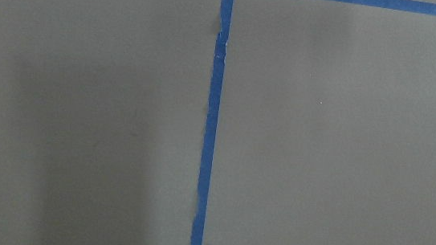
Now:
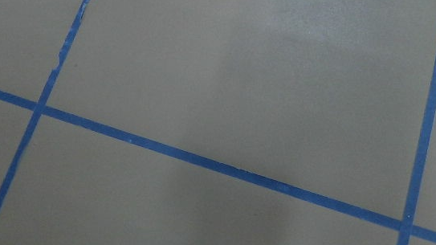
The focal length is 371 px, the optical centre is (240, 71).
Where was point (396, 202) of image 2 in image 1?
out of view
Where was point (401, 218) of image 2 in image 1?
out of view
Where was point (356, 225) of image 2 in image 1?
out of view
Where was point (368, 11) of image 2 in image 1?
out of view
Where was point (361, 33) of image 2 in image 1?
out of view
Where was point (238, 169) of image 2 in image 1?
out of view
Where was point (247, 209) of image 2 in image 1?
out of view
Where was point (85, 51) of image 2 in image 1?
out of view
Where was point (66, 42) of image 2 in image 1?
out of view
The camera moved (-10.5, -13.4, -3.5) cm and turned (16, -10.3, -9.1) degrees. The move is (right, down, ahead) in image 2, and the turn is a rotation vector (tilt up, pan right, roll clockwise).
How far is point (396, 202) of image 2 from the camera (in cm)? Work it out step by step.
Same point in image 1: out of view, so can't triangulate
Estimated depth ≈ 36.1 cm
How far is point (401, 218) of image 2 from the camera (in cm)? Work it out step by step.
Same point in image 1: out of view, so can't triangulate
Estimated depth ≈ 35.7 cm
